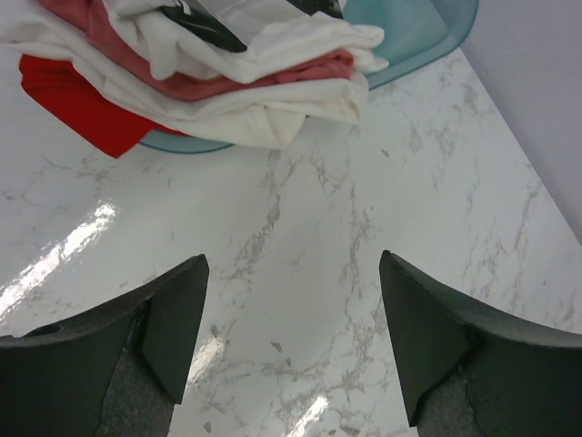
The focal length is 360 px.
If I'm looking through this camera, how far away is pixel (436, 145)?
Roughly 41 cm
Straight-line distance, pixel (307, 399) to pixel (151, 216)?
Roughly 23 cm
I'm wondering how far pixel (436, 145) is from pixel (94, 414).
Roughly 41 cm
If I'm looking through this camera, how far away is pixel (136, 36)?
Roughly 18 cm
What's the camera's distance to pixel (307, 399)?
Roughly 35 cm
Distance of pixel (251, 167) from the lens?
Roughly 33 cm
